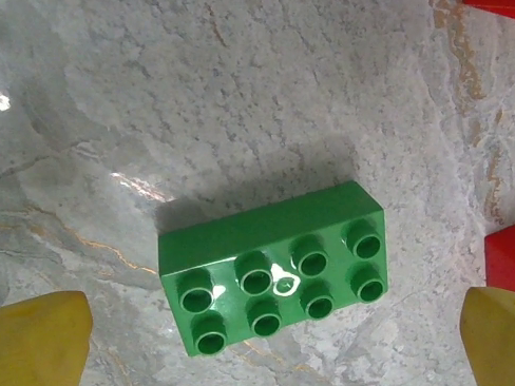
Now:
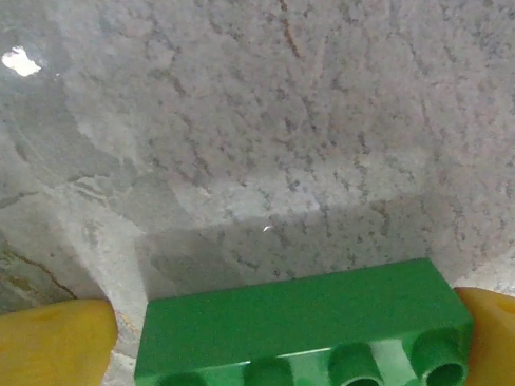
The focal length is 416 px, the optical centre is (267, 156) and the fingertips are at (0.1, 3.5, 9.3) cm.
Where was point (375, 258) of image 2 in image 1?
[297, 188]
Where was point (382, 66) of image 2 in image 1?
[282, 49]
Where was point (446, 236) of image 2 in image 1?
[346, 167]
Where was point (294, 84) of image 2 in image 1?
[224, 65]
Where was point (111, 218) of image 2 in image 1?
[103, 172]
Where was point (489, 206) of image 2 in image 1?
[372, 142]
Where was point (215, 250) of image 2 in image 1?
[181, 190]
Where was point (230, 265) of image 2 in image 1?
[193, 201]
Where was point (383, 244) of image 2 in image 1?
[302, 176]
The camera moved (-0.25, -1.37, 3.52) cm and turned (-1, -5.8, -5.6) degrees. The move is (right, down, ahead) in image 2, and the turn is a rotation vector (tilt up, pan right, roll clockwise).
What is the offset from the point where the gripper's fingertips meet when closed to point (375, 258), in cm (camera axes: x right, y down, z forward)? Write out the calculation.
In image 1: (297, 188)
Lens distortion: small
With the camera's turn undone = (297, 188) rotated by (1, 5.8, 5.6) degrees = (337, 186)
Parallax in y = 186 - 258 = -72 px
Pixels from centre = 186 - 156 = 30 px
Depth = (focal length * move down - pixels from centre * move ahead) / parallax = (416 * (-1.37) - 30 * 3.52) / (-72) = (-569.92 - 105.6) / (-72) = -675.52 / (-72) = 9.4 cm
Right of the camera = (x - centre x) * depth / focal length = (375 - 267) * 9.4 / 416 = 2.4 cm
Down from the camera = (y - centre y) * depth / focal length = (258 - 156) * 9.4 / 416 = 2.3 cm
From the fingertips = (right, down, depth) - fingertips = (2.4, 2.3, 9.4) - (0.1, 3.5, 9.3) = (2.3, -1.2, 0.1) cm
Between the fingers? maybe
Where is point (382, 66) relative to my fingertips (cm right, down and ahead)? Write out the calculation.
In image 1: (282, 49)
Lens distortion: small
With the camera's turn undone = (282, 49) rotated by (1, 5.8, 5.6) degrees = (336, 44)
Parallax in x = 336 - 382 = -46 px
Pixels from centre = 336 - 267 = 69 px
Depth = (focal length * move right - pixels from centre * move ahead) / parallax = (416 * (-0.25) - 69 * 3.52) / (-46) = (-104 - 242.88) / (-46) = -346.88 / (-46) = 7.5 cm
Right of the camera = (x - centre x) * depth / focal length = (382 - 267) * 7.5 / 416 = 2.1 cm
Down from the camera = (y - centre y) * depth / focal length = (66 - 156) * 7.5 / 416 = -1.6 cm
From the fingertips = (right, down, depth) - fingertips = (2.1, -1.6, 7.5) - (0.1, 3.5, 9.3) = (2.0, -5.1, -1.8) cm
Between the fingers? no
